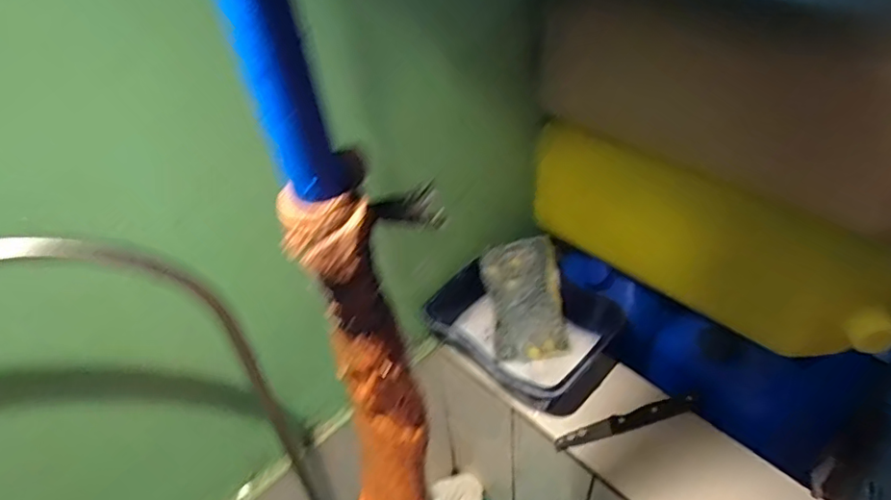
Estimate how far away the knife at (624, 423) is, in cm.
64.1
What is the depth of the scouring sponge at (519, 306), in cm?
69.8
